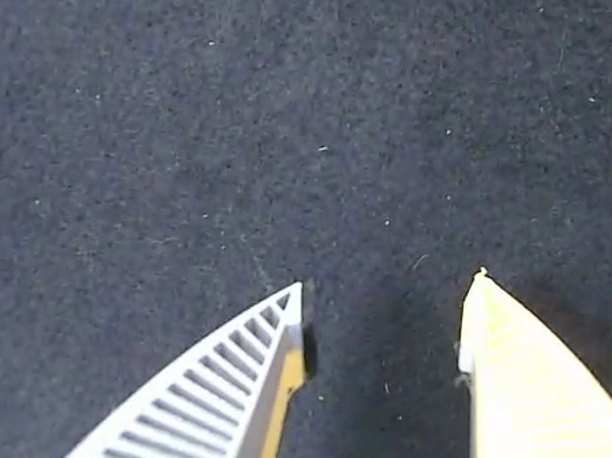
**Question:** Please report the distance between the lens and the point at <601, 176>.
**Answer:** 15.3 centimeters

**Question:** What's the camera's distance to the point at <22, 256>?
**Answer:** 16.6 centimeters

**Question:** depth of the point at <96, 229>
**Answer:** 16.6 centimeters

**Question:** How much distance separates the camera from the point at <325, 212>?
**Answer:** 16.0 centimeters

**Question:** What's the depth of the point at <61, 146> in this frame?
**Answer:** 17.2 centimeters

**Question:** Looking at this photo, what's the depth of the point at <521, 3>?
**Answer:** 16.5 centimeters

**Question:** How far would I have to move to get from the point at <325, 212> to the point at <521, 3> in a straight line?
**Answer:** 7.8 centimeters

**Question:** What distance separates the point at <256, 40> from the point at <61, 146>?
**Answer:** 6.0 centimeters

